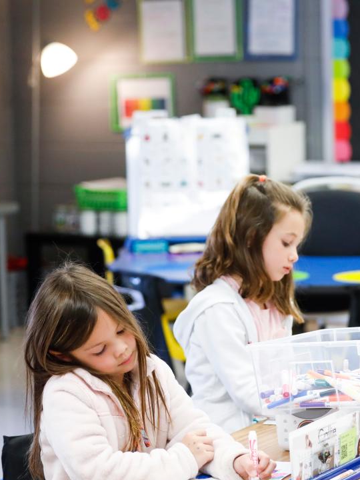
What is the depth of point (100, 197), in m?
6.285
